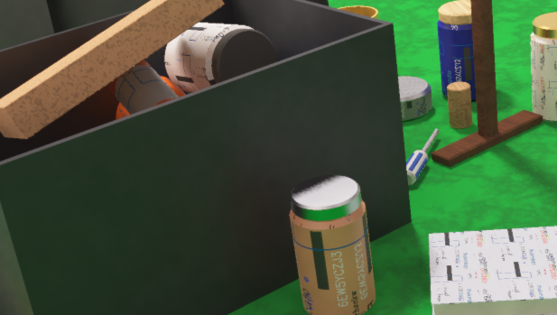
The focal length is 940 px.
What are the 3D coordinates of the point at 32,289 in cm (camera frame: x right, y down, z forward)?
(-19.8, 10.6, 76.1)

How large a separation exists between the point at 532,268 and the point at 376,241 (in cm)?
17.5

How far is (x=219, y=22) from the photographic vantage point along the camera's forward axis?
1.132 metres

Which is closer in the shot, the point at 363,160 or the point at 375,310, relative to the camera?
the point at 375,310

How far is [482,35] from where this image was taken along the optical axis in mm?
1068

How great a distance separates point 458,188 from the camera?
104.2 cm

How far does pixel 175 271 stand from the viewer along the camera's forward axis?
83.6cm

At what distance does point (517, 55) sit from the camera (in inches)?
54.63

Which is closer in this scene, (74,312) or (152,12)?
(74,312)

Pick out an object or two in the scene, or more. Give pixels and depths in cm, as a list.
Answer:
- screwdriver (419, 160): 107.8 cm
- cylinder (459, 105): 116.7 cm
- jar (216, 54): 96.2 cm

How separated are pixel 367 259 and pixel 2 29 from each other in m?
0.748

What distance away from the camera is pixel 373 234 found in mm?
963

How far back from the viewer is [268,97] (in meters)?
0.839

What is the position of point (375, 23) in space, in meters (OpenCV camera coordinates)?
(0.095, -0.130, 0.910)

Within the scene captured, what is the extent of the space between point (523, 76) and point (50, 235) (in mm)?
785

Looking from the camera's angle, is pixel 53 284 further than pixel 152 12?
No

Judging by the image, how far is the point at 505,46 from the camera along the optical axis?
4.691ft

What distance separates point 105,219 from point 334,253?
196 mm
